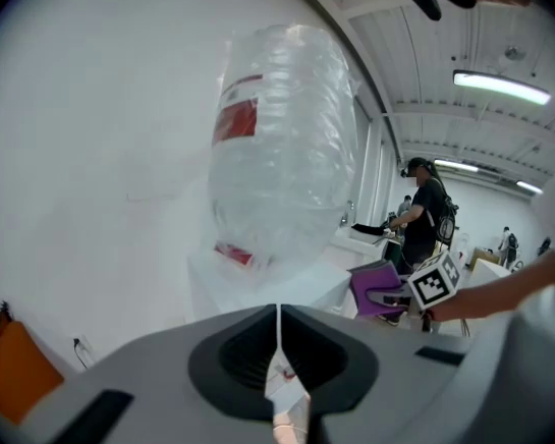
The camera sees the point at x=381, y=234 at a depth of 137 centimeters.
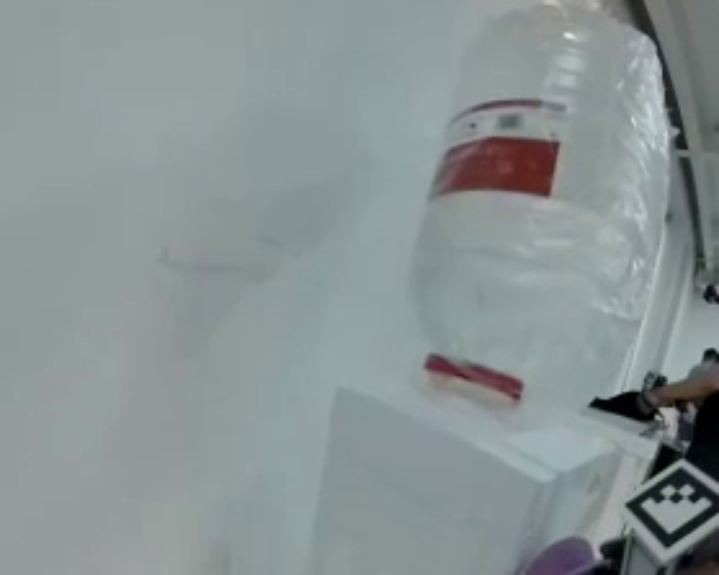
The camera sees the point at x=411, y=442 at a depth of 34 centimeters.
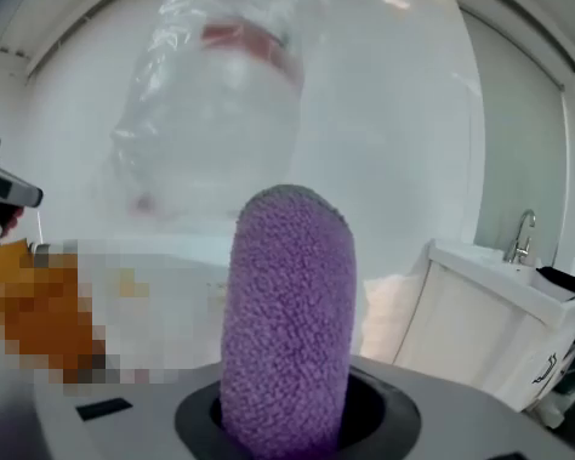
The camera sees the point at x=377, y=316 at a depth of 66 centimeters.
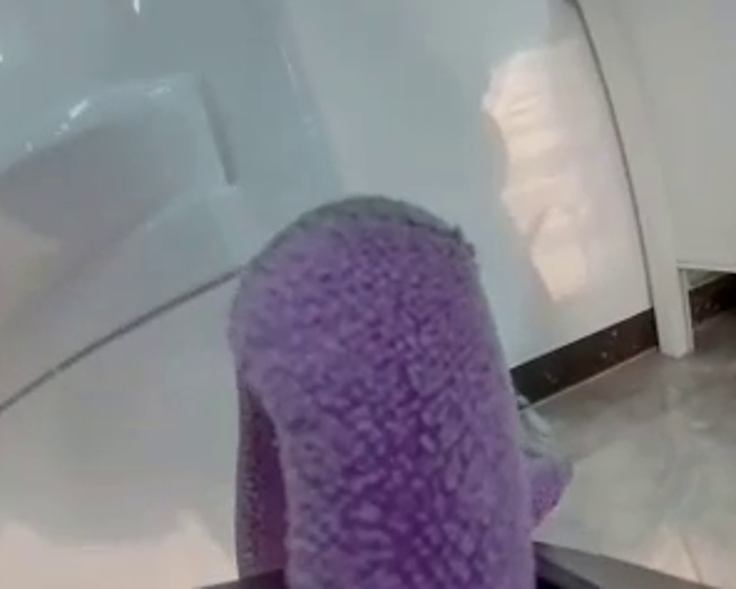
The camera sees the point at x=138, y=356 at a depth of 65 centimeters.
